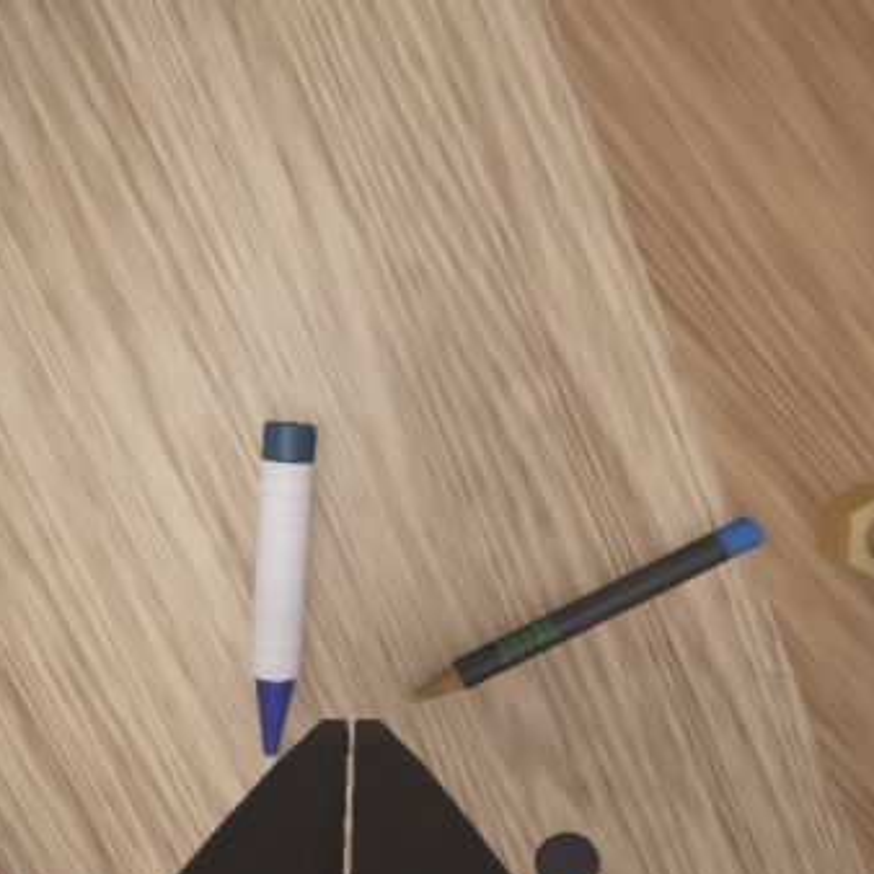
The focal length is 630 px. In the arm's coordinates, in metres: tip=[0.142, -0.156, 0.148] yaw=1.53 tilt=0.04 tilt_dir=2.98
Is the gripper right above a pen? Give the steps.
Pen: at (593, 608)
Going straight down, the gripper lands at: (356, 573)
Error right in the picture ≈ 0.073 m
Error up in the picture ≈ -0.008 m
Picture right, in the arm's axes = (cos(yaw), sin(yaw)) = (cos(1.53), sin(1.53)) = (0.041, 0.999)
Picture up, in the arm's axes = (-sin(yaw), cos(yaw)) = (-0.999, 0.041)
Move = error right × picture right + error up × picture up = 0.073 × (0.041, 0.999) + (-0.008) × (-0.999, 0.041) = (0.011, 0.073) m
Target = tip + move = (0.142, -0.156) + (0.011, 0.073) = (0.153, -0.083) m
Distance to move = √(0.011² + 0.073²) = 0.074 m
Lined up (within 0.02 m)? 0.074 ≥ 0.02, so no
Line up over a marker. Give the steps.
Marker: at (280, 572)
Going straight down, the gripper lands at: (356, 573)
Error right in the picture ≈ -0.021 m
Error up in the picture ≈ 0.005 m
Picture right, in the arm's axes = (cos(yaw), sin(yaw)) = (cos(1.53), sin(1.53)) = (0.041, 0.999)
Picture up, in the arm's axes = (-sin(yaw), cos(yaw)) = (-0.999, 0.041)
Move = error right × picture right + error up × picture up = -0.021 × (0.041, 0.999) + 0.005 × (-0.999, 0.041) = (-0.006, -0.021) m
Target = tip + move = (0.142, -0.156) + (-0.006, -0.021) = (0.136, -0.177) m
Distance to move = √((-0.006)² + (-0.021)²) = 0.022 m
Lined up before moving (within 0.02 m)? 0.022 ≥ 0.02, so no
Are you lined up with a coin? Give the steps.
Coin: at (567, 862)
Going straight down, the gripper lands at: (356, 573)
Error right in the picture ≈ 0.072 m
Error up in the picture ≈ -0.099 m
Picture right, in the arm's axes = (cos(yaw), sin(yaw)) = (cos(1.53), sin(1.53)) = (0.041, 0.999)
Picture up, in the arm's axes = (-sin(yaw), cos(yaw)) = (-0.999, 0.041)
Move = error right × picture right + error up × picture up = 0.072 × (0.041, 0.999) + (-0.099) × (-0.999, 0.041) = (0.102, 0.068) m
Target = tip + move = (0.142, -0.156) + (0.102, 0.068) = (0.244, -0.088) m
Distance to move = √(0.102² + 0.068²) = 0.123 m
Lined up (within 0.02 m)? 0.123 ≥ 0.02, so no
